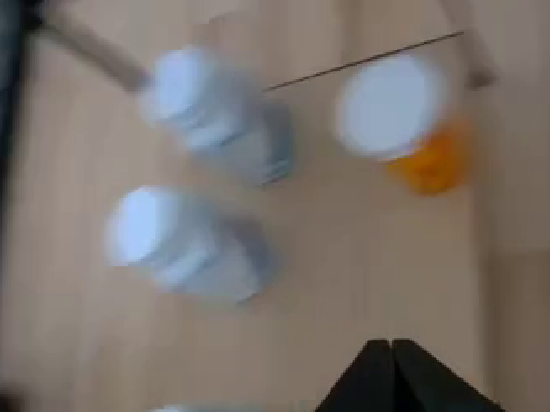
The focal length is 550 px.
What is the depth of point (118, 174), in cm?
48.9
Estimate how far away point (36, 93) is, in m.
0.57
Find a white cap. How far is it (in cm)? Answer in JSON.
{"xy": [389, 106], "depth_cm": 23.8}
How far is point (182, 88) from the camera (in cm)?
26.7
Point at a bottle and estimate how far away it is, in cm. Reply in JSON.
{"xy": [199, 98], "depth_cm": 26.6}
